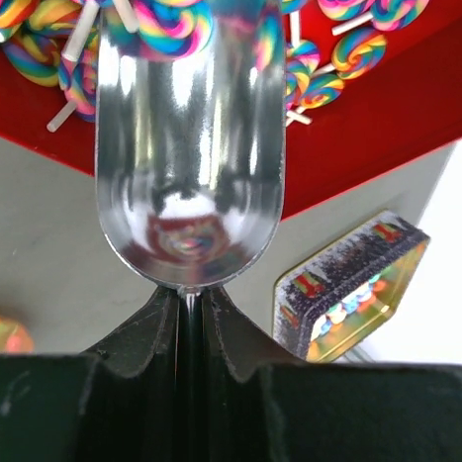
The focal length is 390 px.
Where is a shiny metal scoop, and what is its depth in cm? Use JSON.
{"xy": [190, 159], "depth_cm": 11.2}
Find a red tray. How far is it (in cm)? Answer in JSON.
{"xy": [445, 81], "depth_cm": 17.3}
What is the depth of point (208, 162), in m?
0.113
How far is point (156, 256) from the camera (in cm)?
11.3
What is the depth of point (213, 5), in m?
0.104
